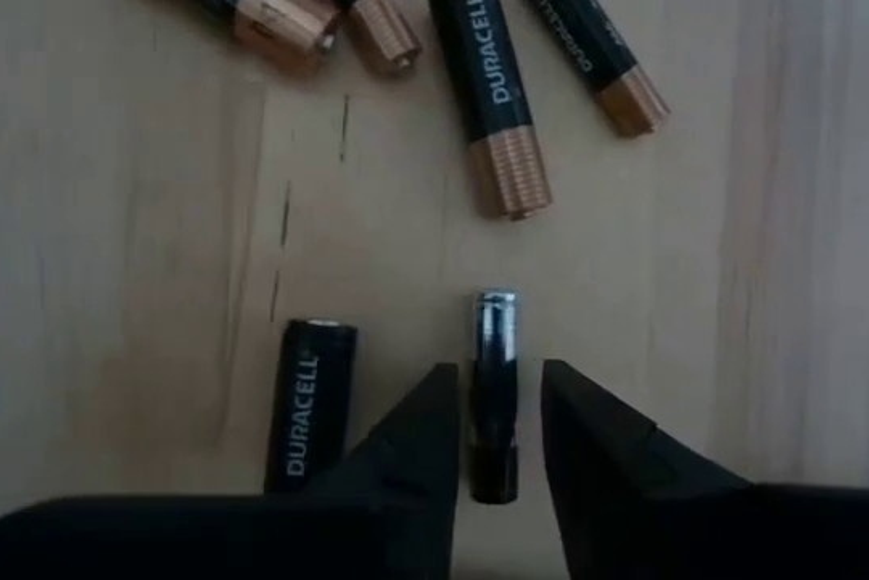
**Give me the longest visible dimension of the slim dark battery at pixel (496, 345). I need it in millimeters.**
43 mm

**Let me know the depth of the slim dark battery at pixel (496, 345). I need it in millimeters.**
105 mm

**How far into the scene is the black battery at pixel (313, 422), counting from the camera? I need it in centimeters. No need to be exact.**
9 cm

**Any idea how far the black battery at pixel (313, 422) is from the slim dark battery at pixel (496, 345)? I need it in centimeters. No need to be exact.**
4 cm

